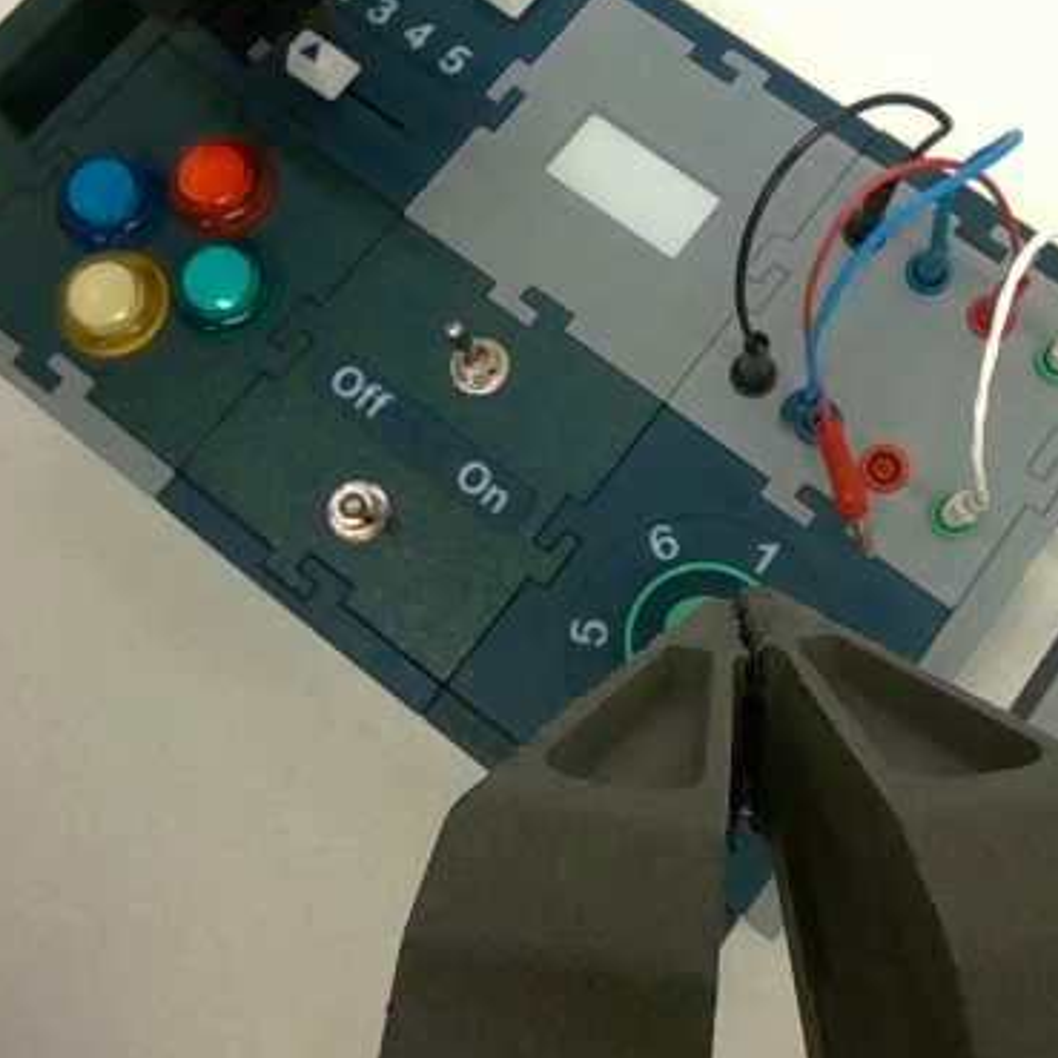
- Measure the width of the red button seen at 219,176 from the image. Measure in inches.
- 1.1 in
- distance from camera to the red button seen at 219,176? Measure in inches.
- 14.1 in
